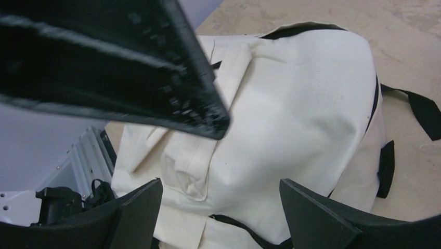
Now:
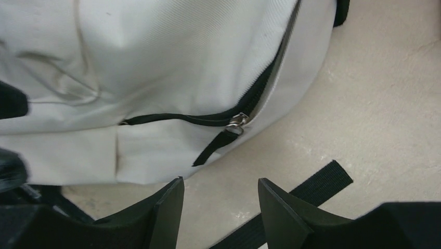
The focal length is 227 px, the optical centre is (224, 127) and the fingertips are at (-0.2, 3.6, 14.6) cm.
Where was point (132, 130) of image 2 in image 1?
[215, 224]
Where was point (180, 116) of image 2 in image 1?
[248, 229]
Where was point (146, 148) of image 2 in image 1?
[221, 240]
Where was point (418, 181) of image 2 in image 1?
out of view
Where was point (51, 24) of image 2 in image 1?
[197, 162]
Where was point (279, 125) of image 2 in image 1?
out of view
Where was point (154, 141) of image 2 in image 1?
[227, 237]
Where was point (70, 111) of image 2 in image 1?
[186, 201]
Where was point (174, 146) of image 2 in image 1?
[239, 247]
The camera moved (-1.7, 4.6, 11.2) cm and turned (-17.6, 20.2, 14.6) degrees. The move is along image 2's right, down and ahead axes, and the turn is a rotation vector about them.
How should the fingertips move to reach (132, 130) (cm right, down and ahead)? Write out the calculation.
Same point in image 1: (215, 224)
Lens distortion: small
Corrected for the turn = (215, 224) rotated by (17.6, -20.2, -14.6) degrees = (151, 162)
Disparity in y = 162 - 130 = 32 px
Pixels from centre = 162 - 127 = 35 px
Depth = (focal length × move down - pixels from centre × move ahead) / disparity = (227 × 4.6 - 35 × 11.2) / 32 = (1044.2 - 392) / 32 = 652.2 / 32 = 20.4 cm
Right of the camera = (x - centre x) × depth / focal length = (132 - 224) × 20.4 / 227 = -8.3 cm
Down from the camera = (y - centre y) × depth / focal length = (130 - 127) × 20.4 / 227 = 0.3 cm
From the fingertips = (right, down, depth) - fingertips = (-8.3, 0.3, 20.4) - (-0.2, 3.6, 14.6) = (-8.1, -3.3, 5.8) cm
Between the fingers? no
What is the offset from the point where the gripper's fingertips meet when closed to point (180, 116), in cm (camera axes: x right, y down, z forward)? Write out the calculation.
Same point in image 1: (248, 229)
Lens distortion: small
Corrected for the turn = (248, 229) rotated by (17.6, -20.2, -14.6) degrees = (183, 155)
Disparity in y = 155 - 116 = 39 px
Pixels from centre = 155 - 127 = 28 px
Depth = (focal length × move down - pixels from centre × move ahead) / disparity = (227 × 4.6 - 28 × 11.2) / 39 = (1044.2 - 313.6) / 39 = 730.6 / 39 = 18.7 cm
Right of the camera = (x - centre x) × depth / focal length = (180 - 224) × 18.7 / 227 = -3.6 cm
Down from the camera = (y - centre y) × depth / focal length = (116 - 127) × 18.7 / 227 = -0.9 cm
From the fingertips = (right, down, depth) - fingertips = (-3.6, -0.9, 18.7) - (-0.2, 3.6, 14.6) = (-3.4, -4.5, 4.1) cm
Between the fingers? no
